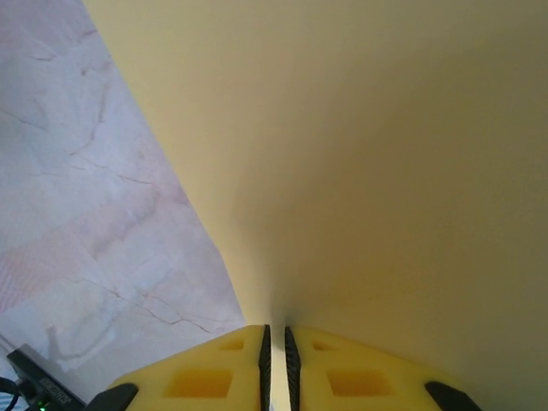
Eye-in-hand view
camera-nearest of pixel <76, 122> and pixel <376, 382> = pixel <376, 382>
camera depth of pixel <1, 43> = 11.2 cm
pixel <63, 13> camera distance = 8.8 cm
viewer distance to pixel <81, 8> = 8.4 cm
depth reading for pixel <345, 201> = 6.4 cm
